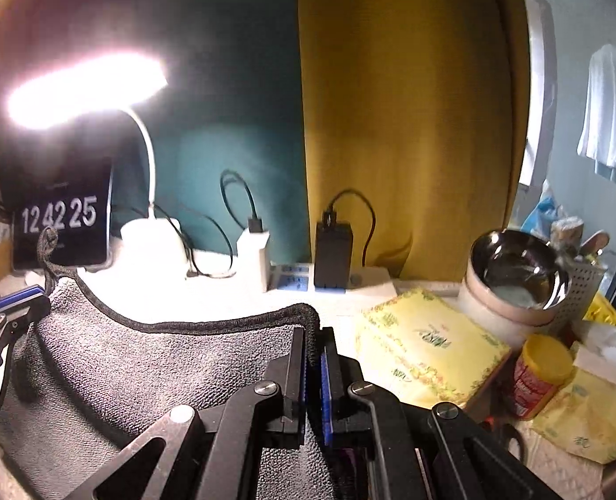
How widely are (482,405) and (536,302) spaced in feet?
0.355

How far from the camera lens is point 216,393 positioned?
0.334ft

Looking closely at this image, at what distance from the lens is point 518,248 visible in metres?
0.234

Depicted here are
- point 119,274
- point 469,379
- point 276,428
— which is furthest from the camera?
point 119,274

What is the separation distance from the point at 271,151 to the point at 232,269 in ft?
0.540

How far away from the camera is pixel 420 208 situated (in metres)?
0.288

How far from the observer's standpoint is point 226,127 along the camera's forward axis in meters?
0.292

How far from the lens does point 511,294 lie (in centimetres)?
21.1

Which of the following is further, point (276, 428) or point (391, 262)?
point (391, 262)

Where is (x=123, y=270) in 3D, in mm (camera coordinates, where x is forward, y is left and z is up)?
(346, 281, -27)

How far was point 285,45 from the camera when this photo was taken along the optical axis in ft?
0.806

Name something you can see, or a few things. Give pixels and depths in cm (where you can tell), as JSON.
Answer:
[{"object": "towel", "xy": [160, 372]}, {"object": "power strip", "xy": [296, 275], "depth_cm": 32.8}, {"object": "steel bowl", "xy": [518, 270], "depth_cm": 22.4}, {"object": "yellow-lidded jar", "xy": [540, 376]}]

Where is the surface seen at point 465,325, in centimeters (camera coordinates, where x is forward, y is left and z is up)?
(20.7, -14.1, -6.6)

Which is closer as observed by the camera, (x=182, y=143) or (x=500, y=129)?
(x=500, y=129)

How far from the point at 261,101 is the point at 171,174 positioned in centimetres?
15.5

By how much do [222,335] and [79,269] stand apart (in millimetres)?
365

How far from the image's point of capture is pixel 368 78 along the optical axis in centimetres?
24.9

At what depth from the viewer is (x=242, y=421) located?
5.8 centimetres
